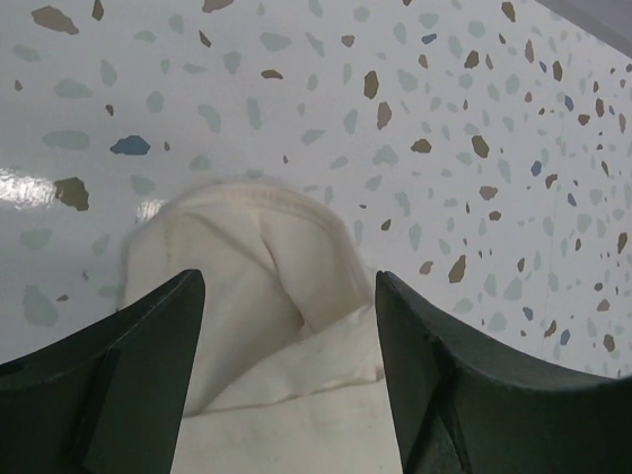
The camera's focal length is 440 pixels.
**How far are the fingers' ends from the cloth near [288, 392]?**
5.9 inches.

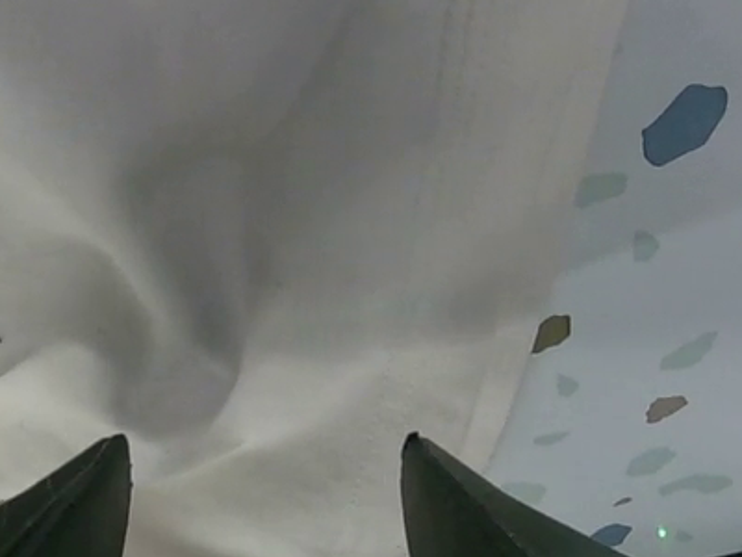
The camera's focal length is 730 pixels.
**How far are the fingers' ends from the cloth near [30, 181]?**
2.7 inches.

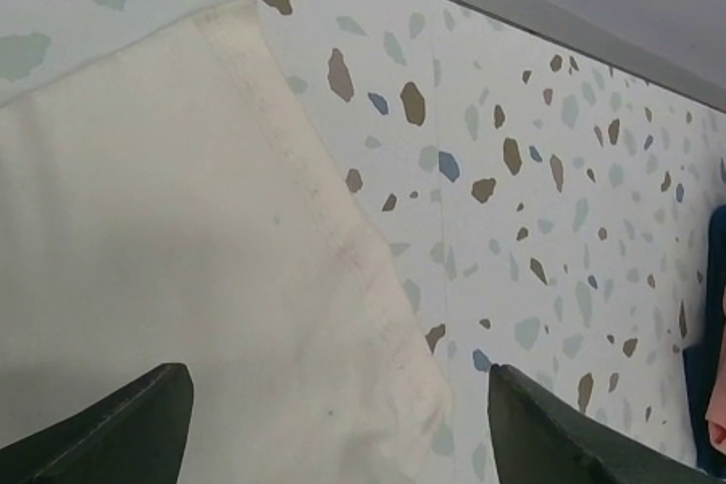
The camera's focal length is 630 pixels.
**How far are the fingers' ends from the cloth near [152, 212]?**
3.5 inches.

